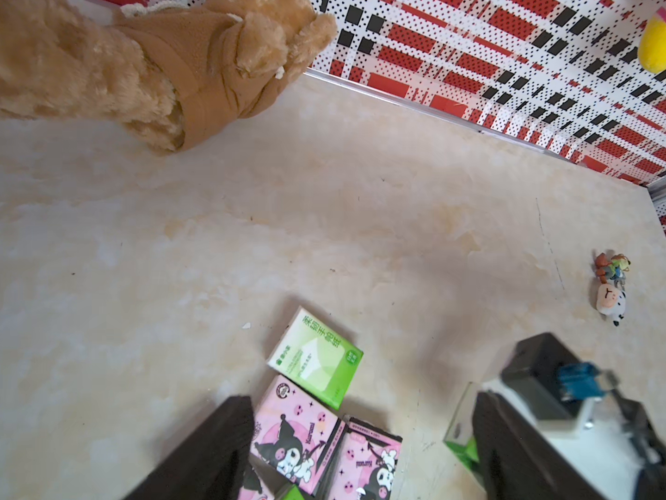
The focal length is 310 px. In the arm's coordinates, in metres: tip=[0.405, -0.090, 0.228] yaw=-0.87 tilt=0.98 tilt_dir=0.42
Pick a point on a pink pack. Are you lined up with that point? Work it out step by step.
Pink pack: pixel (298, 432)
Where the gripper would land if lowered straight down: (272, 401)
Gap right in the image ≈ 0.022 m
Gap up in the image ≈ -0.022 m
Image right, in the arm's axes = (cos(yaw), sin(yaw)) = (cos(-0.87), sin(-0.87)) = (0.645, -0.764)
Image up, in the arm's axes = (-sin(yaw), cos(yaw)) = (0.764, 0.645)
Move = gap right * image right + gap up * image up = 0.022 * (0.645, -0.764) + (-0.022) * (0.764, 0.645) = (-0.003, -0.031) m
Target = tip + move = (0.405, -0.090) + (-0.003, -0.031) = (0.402, -0.121) m
Length of the move = sqrt((-0.003)^2 + (-0.031)^2) = 0.031 m
Lined up (within 0.02 m)? 0.031 >= 0.02, so no
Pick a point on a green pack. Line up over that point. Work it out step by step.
Green pack: pixel (313, 357)
Where the gripper would land if lowered straight down: (272, 401)
Gap right in the image ≈ 0.031 m
Gap up in the image ≈ 0.032 m
Image right, in the arm's axes = (cos(yaw), sin(yaw)) = (cos(-0.87), sin(-0.87)) = (0.645, -0.764)
Image up, in the arm's axes = (-sin(yaw), cos(yaw)) = (0.764, 0.645)
Move = gap right * image right + gap up * image up = 0.031 * (0.645, -0.764) + 0.032 * (0.764, 0.645) = (0.044, -0.003) m
Target = tip + move = (0.405, -0.090) + (0.044, -0.003) = (0.449, -0.093) m
Length of the move = sqrt(0.044^2 + (-0.003)^2) = 0.044 m
Lined up before moving (within 0.02 m)? 0.044 >= 0.02, so no
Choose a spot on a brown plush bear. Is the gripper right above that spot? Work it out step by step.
Brown plush bear: pixel (174, 71)
Where the gripper would land if lowered straight down: (272, 401)
Gap right in the image ≈ -0.110 m
Gap up in the image ≈ 0.215 m
Image right, in the arm's axes = (cos(yaw), sin(yaw)) = (cos(-0.87), sin(-0.87)) = (0.645, -0.764)
Image up, in the arm's axes = (-sin(yaw), cos(yaw)) = (0.764, 0.645)
Move = gap right * image right + gap up * image up = -0.110 * (0.645, -0.764) + 0.215 * (0.764, 0.645) = (0.093, 0.223) m
Target = tip + move = (0.405, -0.090) + (0.093, 0.223) = (0.498, 0.133) m
Length of the move = sqrt(0.093^2 + 0.223^2) = 0.242 m
Lined up (within 0.02 m)? 0.242 >= 0.02, so no
